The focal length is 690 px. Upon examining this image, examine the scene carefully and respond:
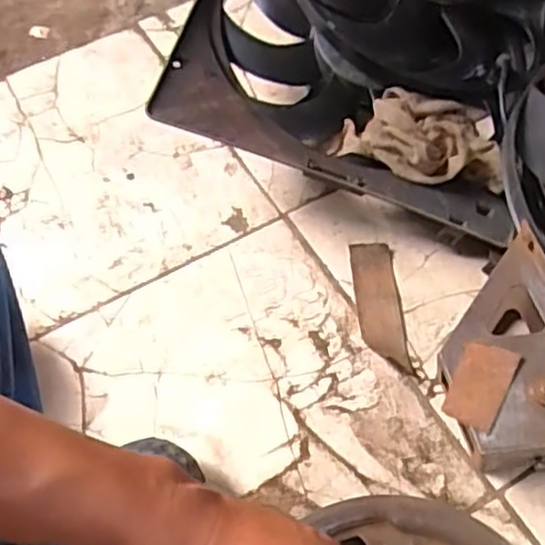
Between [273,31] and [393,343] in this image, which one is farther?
[273,31]

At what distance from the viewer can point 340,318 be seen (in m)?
0.75

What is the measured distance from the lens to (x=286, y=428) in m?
0.69

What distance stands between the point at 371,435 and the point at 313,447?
0.197 feet

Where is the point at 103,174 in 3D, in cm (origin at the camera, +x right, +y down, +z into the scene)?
(-20.2, -11.4, 86.4)

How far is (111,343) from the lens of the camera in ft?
2.44

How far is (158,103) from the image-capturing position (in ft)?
2.42

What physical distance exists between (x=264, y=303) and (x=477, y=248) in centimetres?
24.8

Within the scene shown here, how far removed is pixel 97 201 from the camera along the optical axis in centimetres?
84.4

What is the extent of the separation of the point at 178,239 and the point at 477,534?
0.46m

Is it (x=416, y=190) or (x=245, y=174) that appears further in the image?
(x=245, y=174)

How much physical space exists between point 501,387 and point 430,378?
0.299 feet

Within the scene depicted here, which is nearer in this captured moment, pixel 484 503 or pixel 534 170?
pixel 484 503

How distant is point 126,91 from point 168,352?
37.5cm

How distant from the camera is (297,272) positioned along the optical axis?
2.584ft

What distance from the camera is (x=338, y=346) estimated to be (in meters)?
0.73

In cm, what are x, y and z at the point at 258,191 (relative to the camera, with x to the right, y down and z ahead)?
(-1.5, -9.4, 85.1)

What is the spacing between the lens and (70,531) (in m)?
0.29

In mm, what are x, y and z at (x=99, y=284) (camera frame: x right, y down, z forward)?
(-192, 16, 786)

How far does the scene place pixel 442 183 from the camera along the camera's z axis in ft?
2.49

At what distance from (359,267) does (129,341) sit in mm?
265

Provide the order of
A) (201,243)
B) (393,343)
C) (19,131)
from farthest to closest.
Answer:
(19,131), (201,243), (393,343)

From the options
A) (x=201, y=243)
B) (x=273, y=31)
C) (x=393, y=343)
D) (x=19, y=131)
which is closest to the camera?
(x=393, y=343)
